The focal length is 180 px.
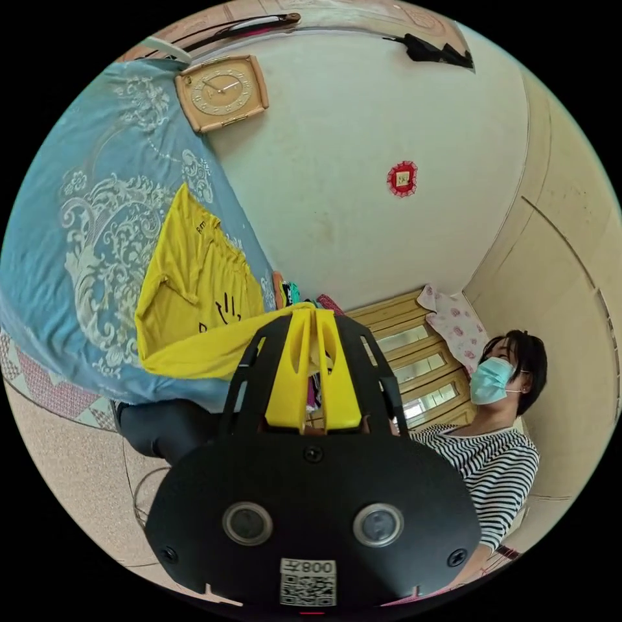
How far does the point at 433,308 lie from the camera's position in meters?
1.984

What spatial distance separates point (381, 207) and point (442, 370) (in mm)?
1829

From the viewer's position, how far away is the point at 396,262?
172.7 centimetres

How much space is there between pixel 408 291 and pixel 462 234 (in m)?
1.004

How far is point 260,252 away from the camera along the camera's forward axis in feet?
3.864

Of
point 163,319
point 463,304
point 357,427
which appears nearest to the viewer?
point 357,427

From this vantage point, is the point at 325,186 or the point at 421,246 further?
the point at 421,246

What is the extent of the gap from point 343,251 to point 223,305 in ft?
3.920

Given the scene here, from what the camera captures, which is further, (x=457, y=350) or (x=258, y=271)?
(x=457, y=350)

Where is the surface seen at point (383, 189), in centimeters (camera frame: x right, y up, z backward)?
(48.8, 88.4, -104.0)

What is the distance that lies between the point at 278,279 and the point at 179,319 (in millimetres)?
1025

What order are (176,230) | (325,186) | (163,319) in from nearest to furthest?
(163,319) < (176,230) < (325,186)

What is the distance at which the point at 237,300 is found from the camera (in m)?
0.661

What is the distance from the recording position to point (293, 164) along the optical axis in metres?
0.818

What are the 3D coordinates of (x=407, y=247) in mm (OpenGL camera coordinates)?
(922, 667, -1572)

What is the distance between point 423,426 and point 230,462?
2.153 meters

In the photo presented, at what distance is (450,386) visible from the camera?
5.392ft

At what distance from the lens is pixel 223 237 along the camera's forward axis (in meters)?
0.645

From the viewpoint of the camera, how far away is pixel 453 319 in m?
1.885

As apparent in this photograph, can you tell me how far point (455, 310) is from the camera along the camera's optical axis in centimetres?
195.6

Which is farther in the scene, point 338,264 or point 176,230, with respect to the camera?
point 338,264

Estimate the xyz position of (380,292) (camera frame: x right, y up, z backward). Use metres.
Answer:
(0.815, 0.290, -2.137)

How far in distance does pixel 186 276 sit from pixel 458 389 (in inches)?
98.13
